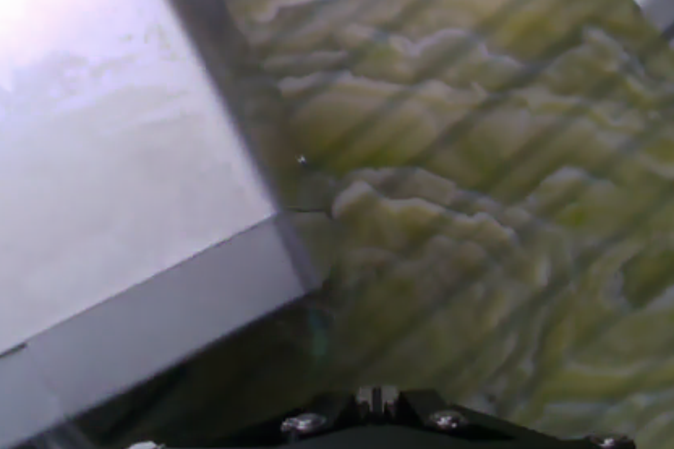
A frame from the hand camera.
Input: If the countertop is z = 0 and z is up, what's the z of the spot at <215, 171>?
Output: 26.8 cm
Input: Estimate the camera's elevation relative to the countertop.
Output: 47.7 cm
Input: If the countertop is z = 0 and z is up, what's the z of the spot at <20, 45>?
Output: 26.8 cm
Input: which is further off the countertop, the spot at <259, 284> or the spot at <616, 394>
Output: the spot at <259, 284>
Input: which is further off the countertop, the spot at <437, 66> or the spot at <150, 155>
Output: the spot at <150, 155>
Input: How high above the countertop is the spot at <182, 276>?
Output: 26.7 cm
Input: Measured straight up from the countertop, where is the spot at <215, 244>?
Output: 26.8 cm
